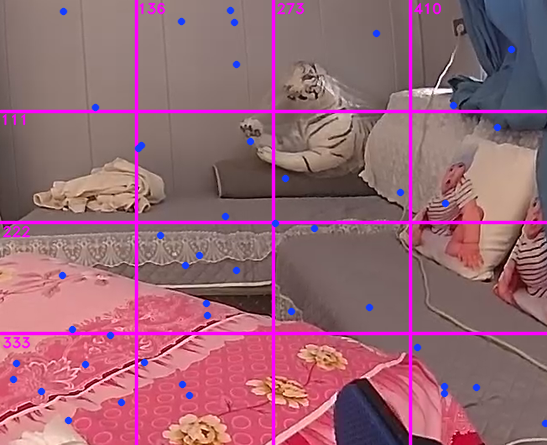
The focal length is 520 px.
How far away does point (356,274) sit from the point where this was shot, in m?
approx. 1.22 meters
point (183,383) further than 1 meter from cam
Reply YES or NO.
NO
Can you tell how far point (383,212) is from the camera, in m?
approx. 1.93 meters
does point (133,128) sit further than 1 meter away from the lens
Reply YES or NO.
YES
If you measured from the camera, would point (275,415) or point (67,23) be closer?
point (275,415)
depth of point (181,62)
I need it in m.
approx. 2.39 meters
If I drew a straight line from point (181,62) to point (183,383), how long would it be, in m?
approx. 2.18 meters
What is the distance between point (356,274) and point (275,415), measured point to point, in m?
approx. 0.85 meters
